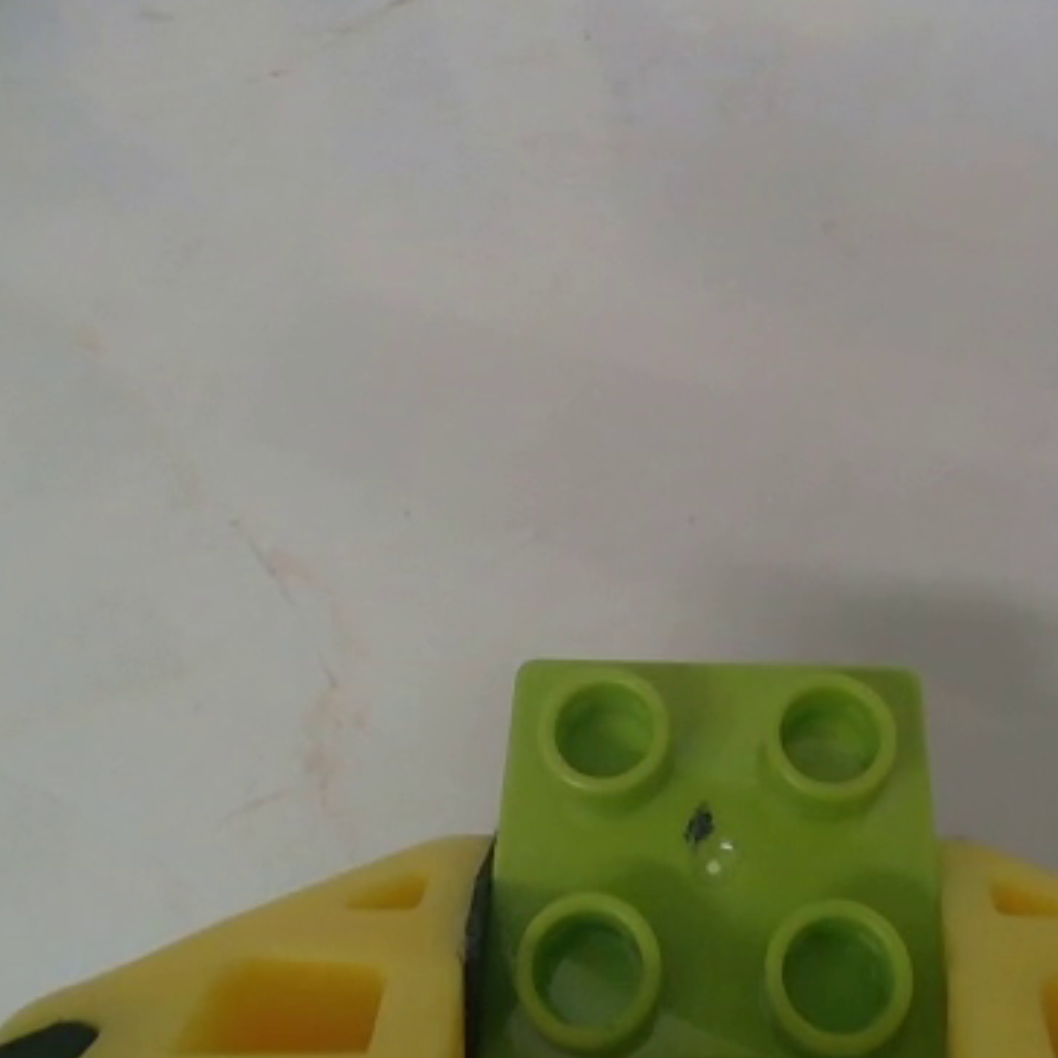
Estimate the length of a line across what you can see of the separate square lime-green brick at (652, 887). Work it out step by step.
Actual size: about 3.1 cm
Edge pixels: (491, 881), (941, 898)
Size in the image = sqrt((941 - 491)^2 + (898 - 881)^2) = 450 px
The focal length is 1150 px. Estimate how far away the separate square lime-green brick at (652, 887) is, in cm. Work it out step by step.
Depth = focal length * actual size / size in the image = 1150 * 3.1 / 450 = 7.9 cm
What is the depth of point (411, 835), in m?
0.123
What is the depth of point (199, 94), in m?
0.168
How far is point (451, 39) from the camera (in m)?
0.169
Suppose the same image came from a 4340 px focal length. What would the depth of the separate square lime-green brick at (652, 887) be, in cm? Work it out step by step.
Depth = focal length * actual size / size in the image = 4340 * 3.1 / 450 = 29.9 cm
